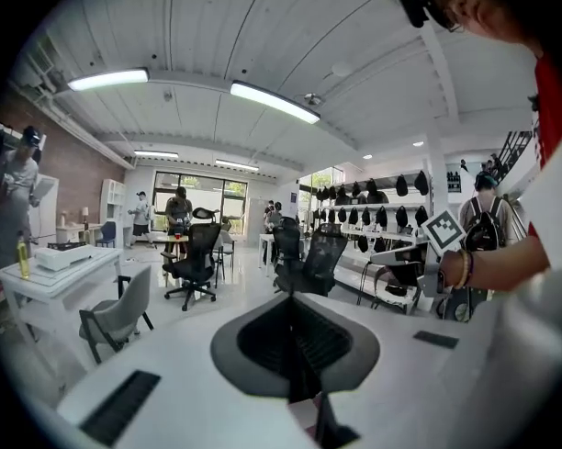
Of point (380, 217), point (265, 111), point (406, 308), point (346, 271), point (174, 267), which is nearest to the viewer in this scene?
point (406, 308)

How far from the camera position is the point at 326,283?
3.945 feet

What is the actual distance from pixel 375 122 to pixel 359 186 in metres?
1.181

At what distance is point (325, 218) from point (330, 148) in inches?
66.74

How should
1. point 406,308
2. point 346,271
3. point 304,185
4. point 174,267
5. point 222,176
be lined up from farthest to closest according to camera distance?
point 304,185 > point 222,176 > point 346,271 > point 174,267 > point 406,308

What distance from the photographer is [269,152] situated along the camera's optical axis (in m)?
3.453

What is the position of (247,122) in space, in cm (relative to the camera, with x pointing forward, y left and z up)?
(221.2, 64.0, 189.7)

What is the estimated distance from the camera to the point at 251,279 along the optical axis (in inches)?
92.36

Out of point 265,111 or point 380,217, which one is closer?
point 380,217

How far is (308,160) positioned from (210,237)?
3.323 meters

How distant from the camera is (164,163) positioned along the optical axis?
3.694 meters

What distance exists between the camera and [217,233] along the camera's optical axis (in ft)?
5.357

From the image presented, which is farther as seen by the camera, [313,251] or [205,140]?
[205,140]

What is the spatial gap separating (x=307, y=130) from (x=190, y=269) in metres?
2.915

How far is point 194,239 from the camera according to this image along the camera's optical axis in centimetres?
129.4

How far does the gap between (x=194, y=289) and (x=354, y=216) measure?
249.2cm

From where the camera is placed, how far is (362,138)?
2.237 meters

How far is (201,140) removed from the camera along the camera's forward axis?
274.9 cm

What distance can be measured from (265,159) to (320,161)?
1.503 meters

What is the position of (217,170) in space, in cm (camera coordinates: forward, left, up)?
(442.2, 222.6, 188.1)

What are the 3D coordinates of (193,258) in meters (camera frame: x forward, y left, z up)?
(1.354, 0.958, -0.368)

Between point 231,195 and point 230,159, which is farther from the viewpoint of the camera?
point 231,195

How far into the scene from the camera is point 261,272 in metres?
2.747
